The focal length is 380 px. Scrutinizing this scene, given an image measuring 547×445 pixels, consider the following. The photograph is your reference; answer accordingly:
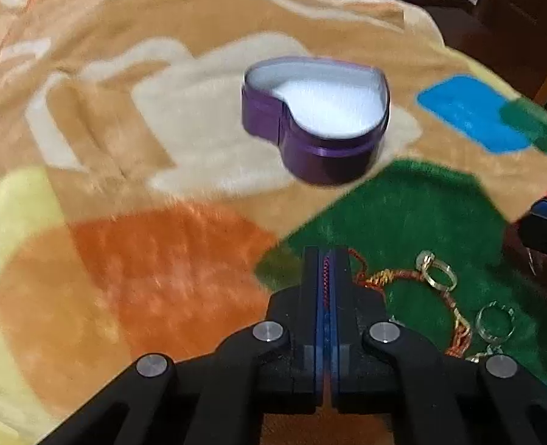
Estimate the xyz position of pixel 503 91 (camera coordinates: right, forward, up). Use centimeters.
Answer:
(22.7, 30.4, 12.5)

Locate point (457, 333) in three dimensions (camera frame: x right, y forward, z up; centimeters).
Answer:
(8.3, 15.6, -5.5)

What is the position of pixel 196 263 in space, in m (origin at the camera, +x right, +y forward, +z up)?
(-0.035, 0.168, -0.019)

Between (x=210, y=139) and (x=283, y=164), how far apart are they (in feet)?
0.164

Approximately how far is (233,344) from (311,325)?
0.019m

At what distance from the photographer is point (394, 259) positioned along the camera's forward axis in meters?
0.183

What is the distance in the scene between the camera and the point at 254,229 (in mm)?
190

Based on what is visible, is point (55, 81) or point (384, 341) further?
point (55, 81)

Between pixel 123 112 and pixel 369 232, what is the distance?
17.5 centimetres

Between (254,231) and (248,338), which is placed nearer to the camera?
(248,338)

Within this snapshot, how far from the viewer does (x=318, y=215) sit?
0.199 meters

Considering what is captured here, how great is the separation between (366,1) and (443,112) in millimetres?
361

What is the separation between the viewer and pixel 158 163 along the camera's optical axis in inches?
8.41

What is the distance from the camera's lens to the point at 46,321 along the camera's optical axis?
11.6 cm

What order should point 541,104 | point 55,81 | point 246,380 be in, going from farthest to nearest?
point 541,104
point 55,81
point 246,380

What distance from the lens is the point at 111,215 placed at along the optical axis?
162 millimetres

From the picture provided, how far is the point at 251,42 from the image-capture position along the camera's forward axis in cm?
28.3

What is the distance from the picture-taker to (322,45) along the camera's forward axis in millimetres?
306

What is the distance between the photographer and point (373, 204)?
8.08 inches

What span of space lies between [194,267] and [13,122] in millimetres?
185

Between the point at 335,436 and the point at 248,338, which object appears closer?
the point at 248,338

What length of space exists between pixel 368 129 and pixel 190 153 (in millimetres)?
106

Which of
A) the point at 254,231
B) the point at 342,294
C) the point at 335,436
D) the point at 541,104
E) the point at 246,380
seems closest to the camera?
the point at 246,380
